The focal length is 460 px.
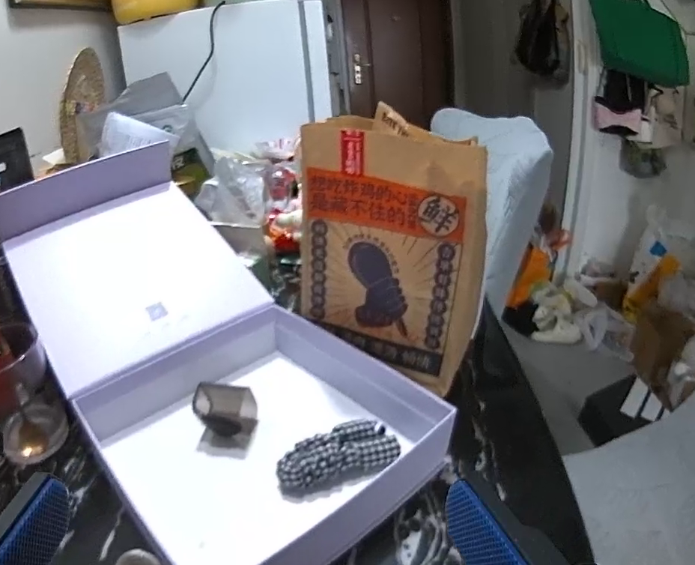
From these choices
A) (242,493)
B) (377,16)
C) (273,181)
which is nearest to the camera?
(242,493)

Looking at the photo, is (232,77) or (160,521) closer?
(160,521)

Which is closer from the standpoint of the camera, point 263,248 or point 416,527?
point 416,527

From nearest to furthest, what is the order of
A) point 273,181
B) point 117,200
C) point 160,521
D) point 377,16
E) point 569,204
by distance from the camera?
point 160,521, point 117,200, point 273,181, point 569,204, point 377,16

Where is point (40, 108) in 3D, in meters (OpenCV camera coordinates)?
(-0.614, -0.393, 0.763)

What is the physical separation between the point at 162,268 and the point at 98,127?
39.2 centimetres

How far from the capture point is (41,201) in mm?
416

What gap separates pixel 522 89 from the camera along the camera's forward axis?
2.42 metres

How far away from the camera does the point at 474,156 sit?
0.33m

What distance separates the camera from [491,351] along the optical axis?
0.49 metres

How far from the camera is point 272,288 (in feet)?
2.02

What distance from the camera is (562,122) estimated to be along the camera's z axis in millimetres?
1953

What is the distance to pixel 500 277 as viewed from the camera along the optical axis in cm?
68.2

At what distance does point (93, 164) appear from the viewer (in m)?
0.45

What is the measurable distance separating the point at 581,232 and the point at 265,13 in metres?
1.62

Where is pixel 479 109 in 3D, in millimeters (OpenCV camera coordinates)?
(1026, -1296, 3210)

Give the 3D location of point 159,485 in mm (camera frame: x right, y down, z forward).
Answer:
(-146, 160, 316)

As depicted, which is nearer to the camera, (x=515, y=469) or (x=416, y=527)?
(x=416, y=527)

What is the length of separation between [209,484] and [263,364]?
157 mm

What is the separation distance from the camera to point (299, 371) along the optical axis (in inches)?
17.80

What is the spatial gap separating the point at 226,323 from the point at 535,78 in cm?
242.1

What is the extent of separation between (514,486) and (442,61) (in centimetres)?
396.6

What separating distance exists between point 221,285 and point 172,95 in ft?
1.24
